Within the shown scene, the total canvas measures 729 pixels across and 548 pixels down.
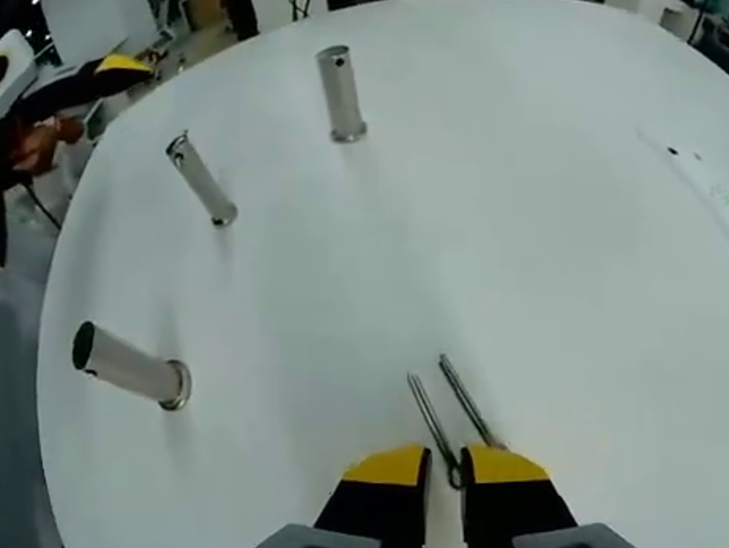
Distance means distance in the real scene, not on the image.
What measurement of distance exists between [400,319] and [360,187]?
0.277ft

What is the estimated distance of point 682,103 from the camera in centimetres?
21.2

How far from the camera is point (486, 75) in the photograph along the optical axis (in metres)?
0.242

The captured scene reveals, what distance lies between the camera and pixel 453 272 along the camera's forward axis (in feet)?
0.498

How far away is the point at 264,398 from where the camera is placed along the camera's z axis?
0.453 feet

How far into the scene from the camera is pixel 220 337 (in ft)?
0.516

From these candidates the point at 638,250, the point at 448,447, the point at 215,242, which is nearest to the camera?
the point at 448,447

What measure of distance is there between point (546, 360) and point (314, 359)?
101 millimetres

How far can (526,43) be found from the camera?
28.0cm

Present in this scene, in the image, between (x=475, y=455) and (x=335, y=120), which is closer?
(x=475, y=455)

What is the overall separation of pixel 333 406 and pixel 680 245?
8.50 inches

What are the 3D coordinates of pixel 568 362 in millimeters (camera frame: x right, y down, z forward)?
(87, 38, 121)

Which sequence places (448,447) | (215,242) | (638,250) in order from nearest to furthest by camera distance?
(448,447)
(638,250)
(215,242)

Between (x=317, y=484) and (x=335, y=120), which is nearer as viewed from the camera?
(x=317, y=484)

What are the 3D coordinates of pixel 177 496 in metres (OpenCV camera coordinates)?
(-0.100, 0.105, 0.120)

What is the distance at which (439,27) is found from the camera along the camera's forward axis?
316 mm

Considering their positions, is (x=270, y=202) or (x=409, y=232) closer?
(x=409, y=232)

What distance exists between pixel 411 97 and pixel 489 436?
0.234 metres

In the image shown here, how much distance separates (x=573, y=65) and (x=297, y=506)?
0.419 m

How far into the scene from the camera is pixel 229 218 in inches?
7.59

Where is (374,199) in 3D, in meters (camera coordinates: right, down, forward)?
(0.005, -0.041, 0.182)

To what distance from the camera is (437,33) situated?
0.999 feet

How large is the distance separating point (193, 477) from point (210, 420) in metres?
0.032
